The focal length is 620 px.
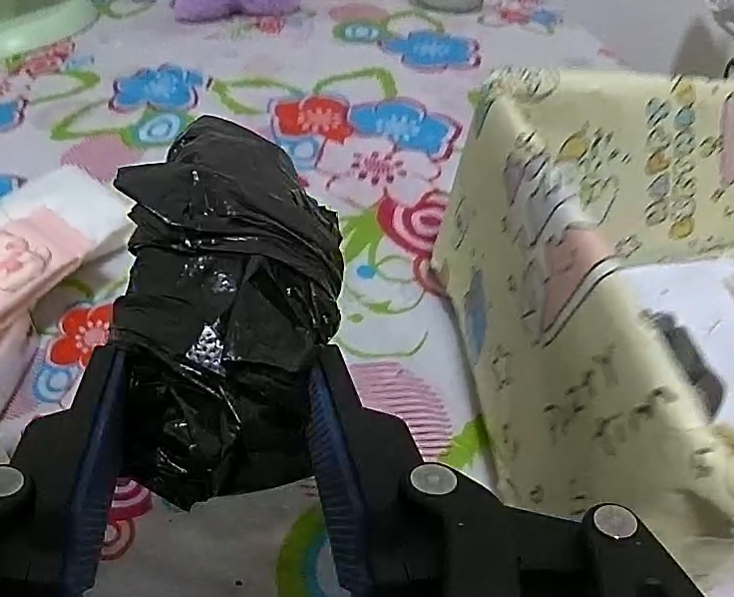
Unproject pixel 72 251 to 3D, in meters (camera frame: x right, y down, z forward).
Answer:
(-0.114, -0.017, 0.221)

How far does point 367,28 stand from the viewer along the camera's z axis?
1.629 ft

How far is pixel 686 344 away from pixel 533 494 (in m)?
0.079

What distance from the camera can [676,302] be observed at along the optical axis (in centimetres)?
25.1

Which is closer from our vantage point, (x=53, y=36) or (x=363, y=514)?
(x=363, y=514)

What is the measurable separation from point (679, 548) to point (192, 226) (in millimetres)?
118

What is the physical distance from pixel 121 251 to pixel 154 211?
16.4 cm

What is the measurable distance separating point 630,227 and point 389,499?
0.653 ft

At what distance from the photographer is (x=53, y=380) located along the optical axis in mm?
213

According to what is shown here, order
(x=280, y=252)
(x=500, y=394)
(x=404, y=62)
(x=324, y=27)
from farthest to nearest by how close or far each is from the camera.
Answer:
1. (x=324, y=27)
2. (x=404, y=62)
3. (x=500, y=394)
4. (x=280, y=252)

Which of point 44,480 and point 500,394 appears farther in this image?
point 500,394

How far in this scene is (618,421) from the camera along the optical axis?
0.117m

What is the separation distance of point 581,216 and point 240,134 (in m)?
0.087

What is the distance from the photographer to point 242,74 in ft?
1.374

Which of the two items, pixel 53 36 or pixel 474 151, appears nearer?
pixel 474 151

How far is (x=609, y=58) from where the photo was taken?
0.483 m

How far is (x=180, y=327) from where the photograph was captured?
0.110m

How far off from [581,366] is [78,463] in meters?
0.104

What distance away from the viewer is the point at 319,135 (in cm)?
35.2

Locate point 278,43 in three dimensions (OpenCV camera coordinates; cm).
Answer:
(-6.7, -20.6, 46.7)

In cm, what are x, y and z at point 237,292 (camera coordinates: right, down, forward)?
(-2.4, -0.1, 11.3)

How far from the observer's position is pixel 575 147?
0.214 metres

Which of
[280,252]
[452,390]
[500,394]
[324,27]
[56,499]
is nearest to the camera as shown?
[56,499]
